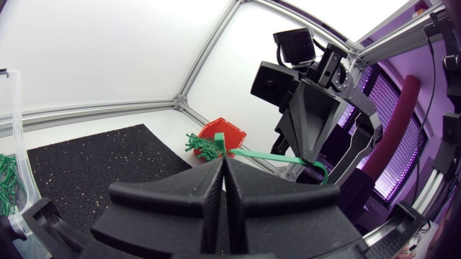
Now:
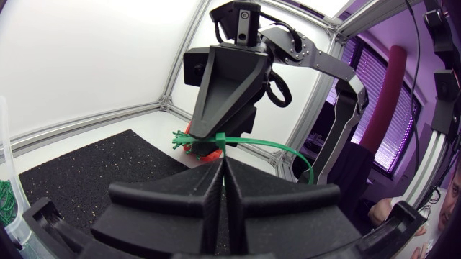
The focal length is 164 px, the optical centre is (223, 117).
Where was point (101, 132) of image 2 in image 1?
[113, 122]
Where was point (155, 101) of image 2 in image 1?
[170, 99]
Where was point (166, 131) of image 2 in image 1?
[178, 131]
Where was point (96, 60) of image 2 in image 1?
[119, 51]
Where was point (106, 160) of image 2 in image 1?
[116, 151]
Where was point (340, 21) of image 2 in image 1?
[361, 47]
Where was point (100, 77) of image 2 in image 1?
[120, 67]
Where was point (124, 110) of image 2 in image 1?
[139, 104]
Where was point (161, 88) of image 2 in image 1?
[178, 87]
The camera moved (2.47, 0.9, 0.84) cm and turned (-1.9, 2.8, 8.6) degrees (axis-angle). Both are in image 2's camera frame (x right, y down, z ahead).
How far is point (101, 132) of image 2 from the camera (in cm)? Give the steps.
Same point in image 1: (113, 122)
Lens distortion: too large to triangulate
Depth ~ 44.5 cm
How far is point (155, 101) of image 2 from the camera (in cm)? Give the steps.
Same point in image 1: (170, 99)
Lens distortion: too large to triangulate
Depth ~ 82.8 cm
